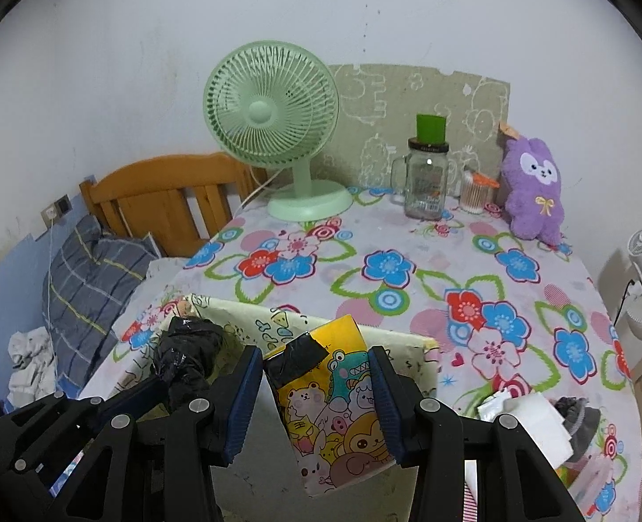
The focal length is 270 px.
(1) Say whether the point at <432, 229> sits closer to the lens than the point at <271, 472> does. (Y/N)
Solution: N.
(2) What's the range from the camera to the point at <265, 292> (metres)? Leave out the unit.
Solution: 0.346
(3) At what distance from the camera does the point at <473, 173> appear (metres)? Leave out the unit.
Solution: 0.450
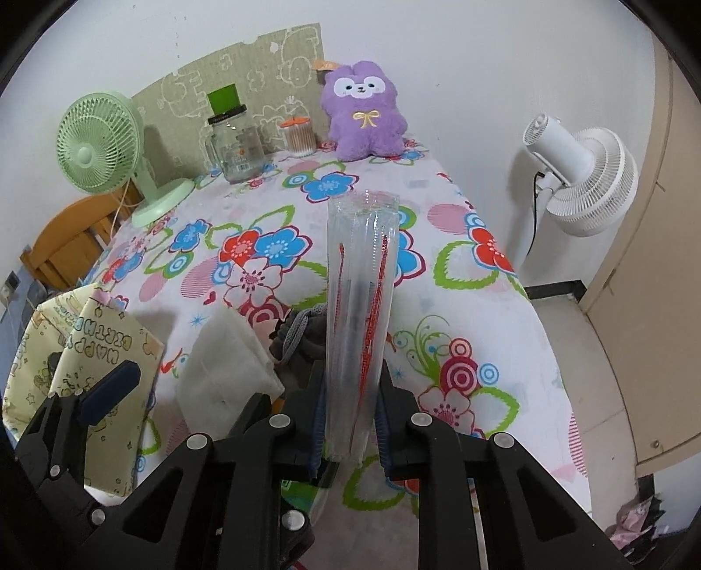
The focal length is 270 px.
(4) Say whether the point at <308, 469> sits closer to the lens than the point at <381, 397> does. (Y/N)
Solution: Y.
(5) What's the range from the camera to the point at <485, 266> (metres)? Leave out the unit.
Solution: 0.226
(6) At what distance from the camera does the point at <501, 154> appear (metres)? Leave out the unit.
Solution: 0.527
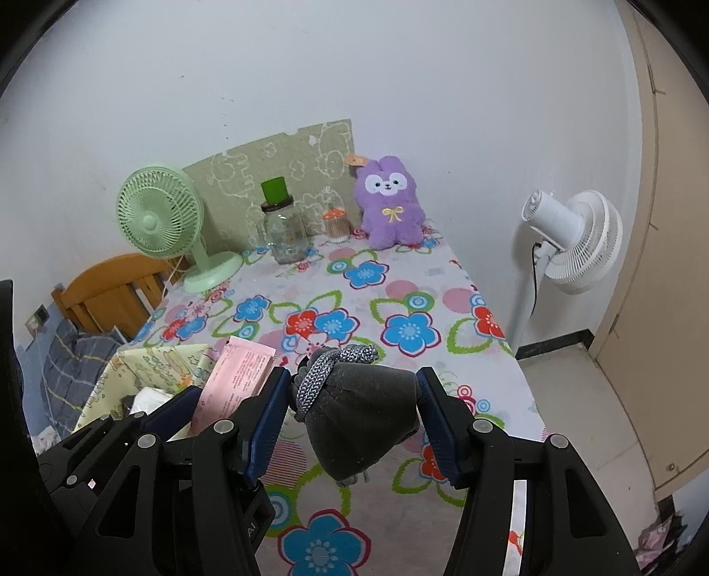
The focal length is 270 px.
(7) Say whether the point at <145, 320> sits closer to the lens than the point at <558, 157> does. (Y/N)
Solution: N.
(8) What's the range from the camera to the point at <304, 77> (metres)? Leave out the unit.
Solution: 0.455
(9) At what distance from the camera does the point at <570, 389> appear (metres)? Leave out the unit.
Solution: 0.884
